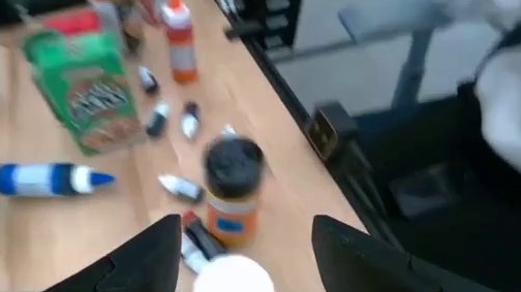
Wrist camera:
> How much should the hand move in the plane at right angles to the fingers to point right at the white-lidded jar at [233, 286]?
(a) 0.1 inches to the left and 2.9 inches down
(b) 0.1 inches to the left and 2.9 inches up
a
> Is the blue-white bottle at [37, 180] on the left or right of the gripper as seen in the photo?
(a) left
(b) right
a
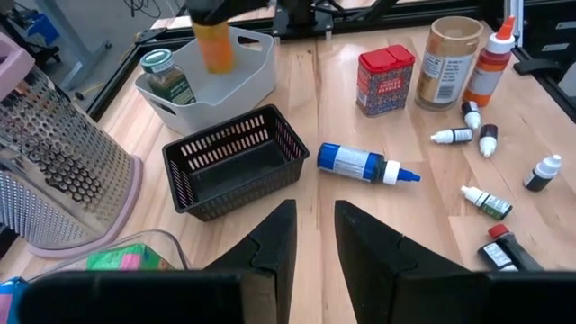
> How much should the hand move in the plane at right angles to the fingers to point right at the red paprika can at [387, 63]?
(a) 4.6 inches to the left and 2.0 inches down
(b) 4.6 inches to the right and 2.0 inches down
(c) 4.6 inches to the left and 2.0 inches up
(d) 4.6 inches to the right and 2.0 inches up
d
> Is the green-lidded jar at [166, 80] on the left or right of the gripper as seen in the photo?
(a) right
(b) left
b
